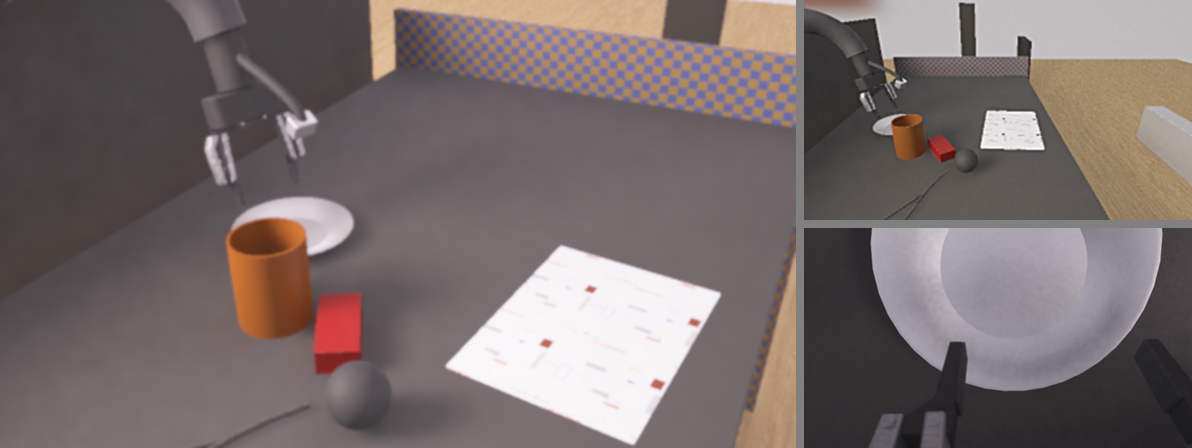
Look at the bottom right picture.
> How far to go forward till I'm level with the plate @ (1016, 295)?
61 mm
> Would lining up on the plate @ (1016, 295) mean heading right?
No
